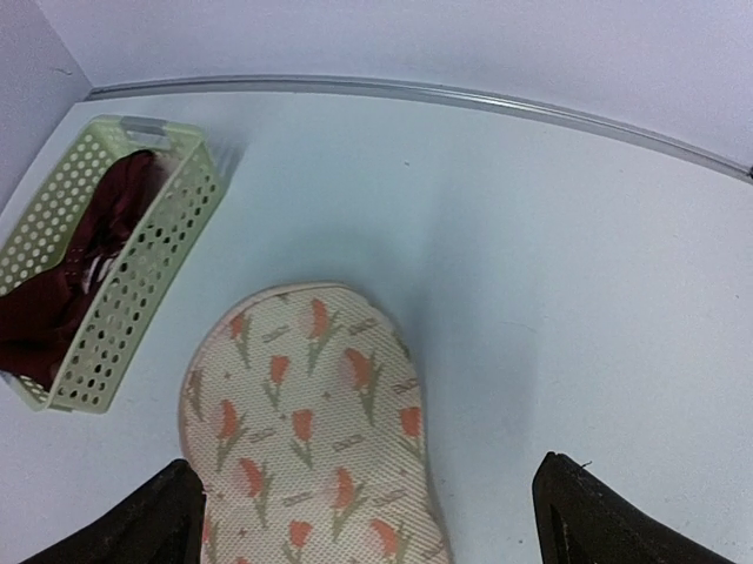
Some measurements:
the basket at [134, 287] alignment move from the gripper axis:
Left: 20.6 centimetres; down: 5.4 centimetres.
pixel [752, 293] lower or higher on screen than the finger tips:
Higher.
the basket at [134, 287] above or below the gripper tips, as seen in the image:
Above.
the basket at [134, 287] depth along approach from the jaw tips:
22.0 centimetres.
